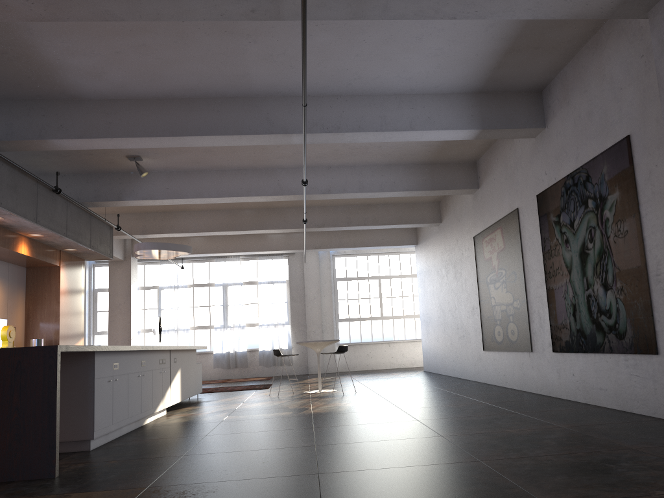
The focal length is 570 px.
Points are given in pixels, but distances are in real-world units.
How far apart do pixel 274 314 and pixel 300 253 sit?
82.2 inches

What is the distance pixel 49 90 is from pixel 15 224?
211 cm

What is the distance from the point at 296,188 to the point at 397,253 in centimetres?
933

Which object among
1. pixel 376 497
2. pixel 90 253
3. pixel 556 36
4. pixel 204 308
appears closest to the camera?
pixel 376 497

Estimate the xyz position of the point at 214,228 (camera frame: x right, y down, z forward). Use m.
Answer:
(-3.14, -0.73, 12.70)

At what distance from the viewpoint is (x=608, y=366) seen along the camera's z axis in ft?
20.2

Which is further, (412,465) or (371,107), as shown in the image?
(371,107)

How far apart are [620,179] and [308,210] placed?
809cm

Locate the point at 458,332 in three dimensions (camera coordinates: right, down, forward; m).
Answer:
(2.15, 1.51, 12.16)

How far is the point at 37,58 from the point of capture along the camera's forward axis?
5.98 m

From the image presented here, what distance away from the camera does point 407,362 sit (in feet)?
60.3

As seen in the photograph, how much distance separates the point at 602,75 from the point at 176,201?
6.99 m

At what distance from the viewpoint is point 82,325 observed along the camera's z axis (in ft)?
34.7

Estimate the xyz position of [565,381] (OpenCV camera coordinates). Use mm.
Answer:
(2626, 1506, 7202)

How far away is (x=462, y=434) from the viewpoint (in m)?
5.03

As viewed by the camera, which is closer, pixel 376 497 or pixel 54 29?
pixel 376 497

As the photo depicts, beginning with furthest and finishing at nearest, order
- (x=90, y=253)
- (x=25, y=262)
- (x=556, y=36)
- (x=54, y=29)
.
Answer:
1. (x=90, y=253)
2. (x=25, y=262)
3. (x=556, y=36)
4. (x=54, y=29)

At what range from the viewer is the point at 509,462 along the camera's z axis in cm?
381

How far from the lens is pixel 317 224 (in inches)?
508

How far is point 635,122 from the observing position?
549cm

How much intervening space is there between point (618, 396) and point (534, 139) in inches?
141

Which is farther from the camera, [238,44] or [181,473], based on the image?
[238,44]

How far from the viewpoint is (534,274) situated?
8019mm
